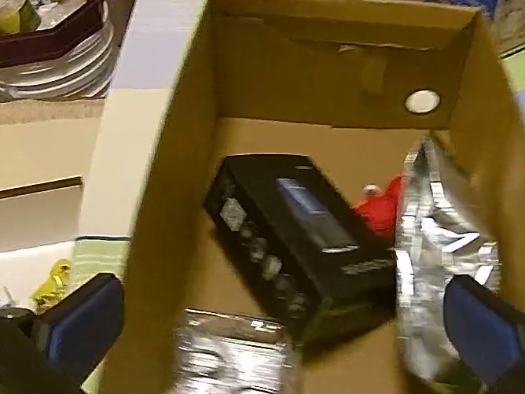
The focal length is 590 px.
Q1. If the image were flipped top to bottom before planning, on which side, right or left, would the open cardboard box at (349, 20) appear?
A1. right

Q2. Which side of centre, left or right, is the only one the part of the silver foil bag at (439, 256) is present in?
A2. right

